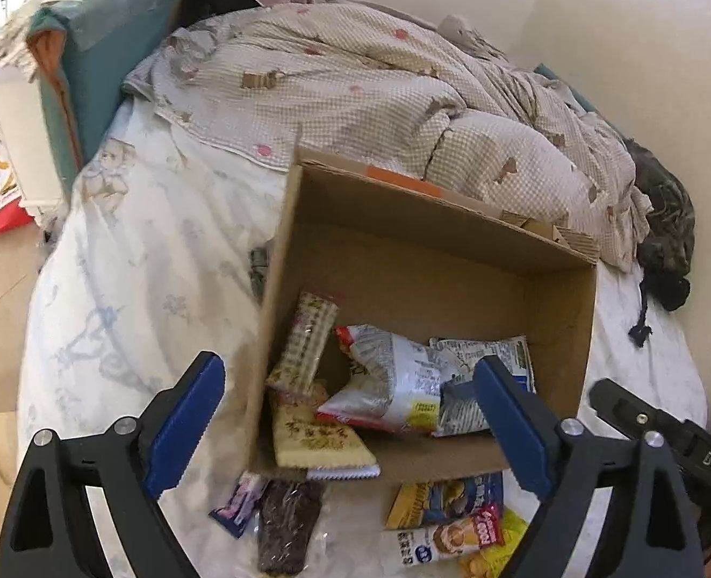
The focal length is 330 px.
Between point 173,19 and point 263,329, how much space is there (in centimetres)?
72.2

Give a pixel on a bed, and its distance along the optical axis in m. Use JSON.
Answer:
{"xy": [141, 255], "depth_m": 0.280}

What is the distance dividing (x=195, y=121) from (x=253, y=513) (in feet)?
1.558

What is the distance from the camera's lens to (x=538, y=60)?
114.5cm

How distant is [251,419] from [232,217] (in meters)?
0.252

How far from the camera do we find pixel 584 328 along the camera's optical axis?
9.97 inches

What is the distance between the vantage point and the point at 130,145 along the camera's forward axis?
1.109 feet

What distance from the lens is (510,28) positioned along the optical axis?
46.09 inches

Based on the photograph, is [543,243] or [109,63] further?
[109,63]

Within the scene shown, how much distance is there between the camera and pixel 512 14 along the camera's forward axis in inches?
43.23

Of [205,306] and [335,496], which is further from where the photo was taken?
[205,306]

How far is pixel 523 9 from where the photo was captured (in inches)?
41.84

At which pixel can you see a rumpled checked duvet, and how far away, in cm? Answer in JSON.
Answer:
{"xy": [372, 99], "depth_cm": 42.7}

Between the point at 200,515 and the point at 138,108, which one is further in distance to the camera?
the point at 138,108

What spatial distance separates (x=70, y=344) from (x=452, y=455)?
0.337m

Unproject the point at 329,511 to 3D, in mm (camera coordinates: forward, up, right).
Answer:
(225, -181, -20)

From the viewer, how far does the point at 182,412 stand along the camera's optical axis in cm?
7.9

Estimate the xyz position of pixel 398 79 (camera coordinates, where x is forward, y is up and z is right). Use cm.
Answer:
(45.1, 33.3, 7.1)

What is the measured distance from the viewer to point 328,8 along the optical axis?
0.445 meters
